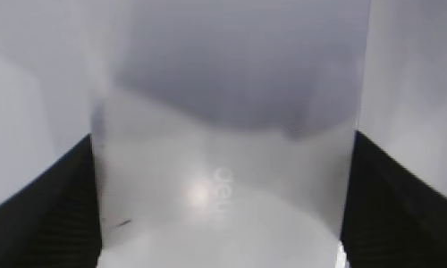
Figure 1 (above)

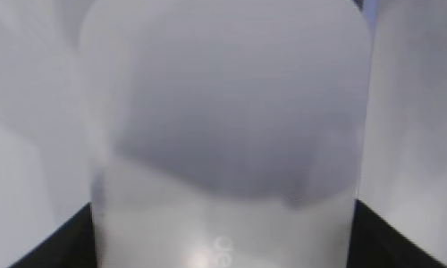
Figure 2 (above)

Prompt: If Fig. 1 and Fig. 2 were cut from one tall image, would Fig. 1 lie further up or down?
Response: down

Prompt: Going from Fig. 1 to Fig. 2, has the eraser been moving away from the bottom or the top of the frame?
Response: the top

